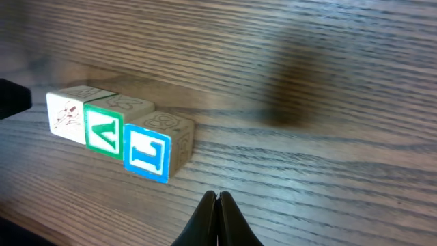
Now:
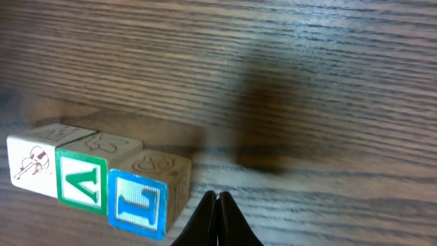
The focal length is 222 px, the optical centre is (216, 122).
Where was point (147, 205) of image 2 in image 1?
[154, 154]
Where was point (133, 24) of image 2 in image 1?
out of view
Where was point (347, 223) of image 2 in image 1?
[325, 182]
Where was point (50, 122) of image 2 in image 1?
[79, 84]
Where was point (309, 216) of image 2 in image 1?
[292, 174]
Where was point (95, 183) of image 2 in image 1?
[114, 133]
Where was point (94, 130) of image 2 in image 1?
[114, 92]
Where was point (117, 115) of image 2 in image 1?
[133, 80]
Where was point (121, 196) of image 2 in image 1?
[134, 146]
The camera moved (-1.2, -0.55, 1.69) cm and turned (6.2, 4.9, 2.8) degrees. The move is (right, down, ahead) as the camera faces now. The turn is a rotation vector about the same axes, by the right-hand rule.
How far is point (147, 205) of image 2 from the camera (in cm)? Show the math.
In image 1: (154, 154)
Lens distortion: small
Without the rotation = (154, 154) rotated by (-6.2, -4.9, -2.8) degrees = (134, 184)
Parallax in y = 184 − 205 = -21 px
Pixels from centre = 184 − 122 = 62 px
Depth = (focal length × move down − pixels from centre × move ahead) / parallax = (222 × (-0.55) − 62 × 1.69) / (-21) = (-122.1 − 104.78) / (-21) = -226.88 / (-21) = 10.8 cm
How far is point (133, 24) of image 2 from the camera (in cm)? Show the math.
In image 1: out of view, so can't triangulate
Estimated depth ≈ 11.5 cm
